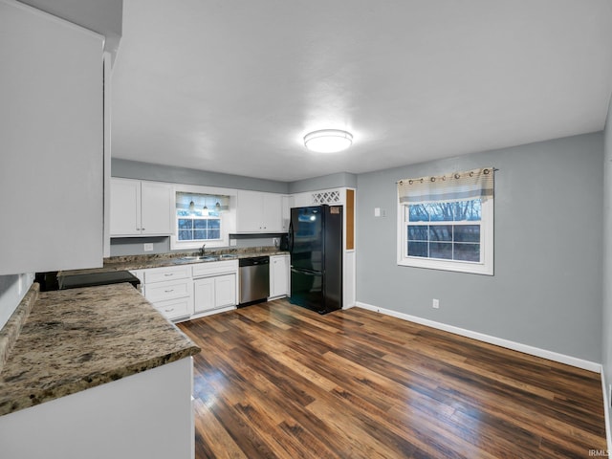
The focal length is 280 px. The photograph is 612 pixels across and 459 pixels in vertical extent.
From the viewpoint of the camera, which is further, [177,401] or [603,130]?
[603,130]

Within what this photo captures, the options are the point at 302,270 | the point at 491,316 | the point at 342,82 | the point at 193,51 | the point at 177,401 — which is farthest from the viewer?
the point at 302,270

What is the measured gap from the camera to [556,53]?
4.70 feet

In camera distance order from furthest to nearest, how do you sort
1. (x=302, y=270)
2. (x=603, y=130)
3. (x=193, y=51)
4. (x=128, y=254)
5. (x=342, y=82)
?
(x=302, y=270) > (x=128, y=254) > (x=603, y=130) > (x=342, y=82) > (x=193, y=51)

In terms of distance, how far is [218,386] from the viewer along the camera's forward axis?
7.78ft

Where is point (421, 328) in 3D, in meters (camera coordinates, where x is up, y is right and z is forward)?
(-1.32, 1.54, 3.68)

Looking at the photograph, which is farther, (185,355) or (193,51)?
(193,51)

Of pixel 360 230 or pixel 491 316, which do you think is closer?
pixel 491 316

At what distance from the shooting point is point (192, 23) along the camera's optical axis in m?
1.24

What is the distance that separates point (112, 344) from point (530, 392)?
3029mm

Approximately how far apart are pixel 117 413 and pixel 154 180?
3.74 meters

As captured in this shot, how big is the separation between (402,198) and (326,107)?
2.37 meters

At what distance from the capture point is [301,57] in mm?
1472

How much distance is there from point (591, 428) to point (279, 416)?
215 centimetres

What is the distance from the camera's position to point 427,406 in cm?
212

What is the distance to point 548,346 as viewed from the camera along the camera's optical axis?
2.86 m

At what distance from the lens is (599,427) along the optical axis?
6.23 ft

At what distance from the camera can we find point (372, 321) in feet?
13.0

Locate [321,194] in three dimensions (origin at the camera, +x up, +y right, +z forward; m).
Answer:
(0.62, 0.28, 4.87)

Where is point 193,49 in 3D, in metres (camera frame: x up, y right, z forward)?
(0.93, -0.58, 1.42)

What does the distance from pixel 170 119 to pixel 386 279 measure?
3.50m

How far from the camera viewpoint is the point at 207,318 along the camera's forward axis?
410 centimetres

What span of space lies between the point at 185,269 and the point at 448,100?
12.2 ft
